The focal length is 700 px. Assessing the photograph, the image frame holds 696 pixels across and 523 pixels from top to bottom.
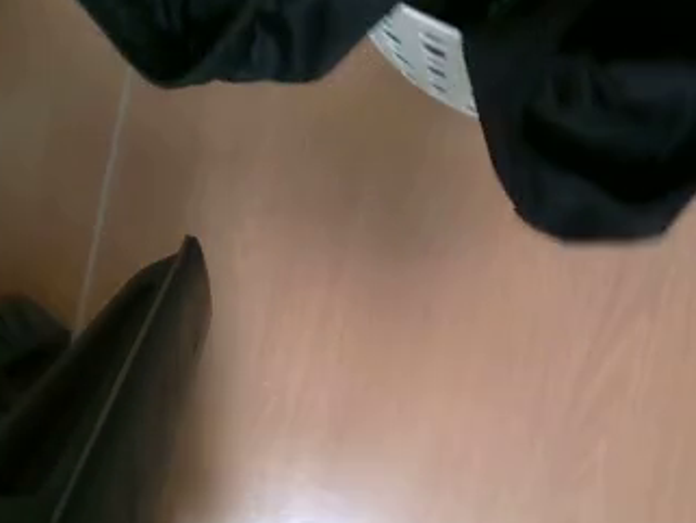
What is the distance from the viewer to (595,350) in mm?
678

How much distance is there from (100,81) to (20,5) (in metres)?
0.108

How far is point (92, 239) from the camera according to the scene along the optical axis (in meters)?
0.738

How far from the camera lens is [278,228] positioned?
2.343 feet

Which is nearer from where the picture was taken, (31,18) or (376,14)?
(376,14)

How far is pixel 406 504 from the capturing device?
708mm

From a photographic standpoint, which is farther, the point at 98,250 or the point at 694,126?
the point at 98,250

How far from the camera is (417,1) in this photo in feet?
1.188

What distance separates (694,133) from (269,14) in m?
0.226

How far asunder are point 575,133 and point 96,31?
52.4 cm

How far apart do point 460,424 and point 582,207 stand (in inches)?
13.61

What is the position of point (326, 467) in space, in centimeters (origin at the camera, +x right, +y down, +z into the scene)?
(-2.0, 21.0, 71.6)

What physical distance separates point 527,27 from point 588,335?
0.401m

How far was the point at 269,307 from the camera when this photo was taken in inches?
28.24

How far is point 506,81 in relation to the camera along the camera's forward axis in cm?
37.8

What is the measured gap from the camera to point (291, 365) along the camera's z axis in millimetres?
716

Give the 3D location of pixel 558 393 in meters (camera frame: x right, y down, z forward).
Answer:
(0.211, 0.131, 0.684)

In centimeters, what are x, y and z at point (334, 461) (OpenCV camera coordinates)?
(-1.1, 20.3, 71.5)

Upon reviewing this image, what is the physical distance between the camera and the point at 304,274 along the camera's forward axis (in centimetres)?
71.2

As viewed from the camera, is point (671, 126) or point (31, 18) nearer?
point (671, 126)

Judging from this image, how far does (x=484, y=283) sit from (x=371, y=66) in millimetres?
236
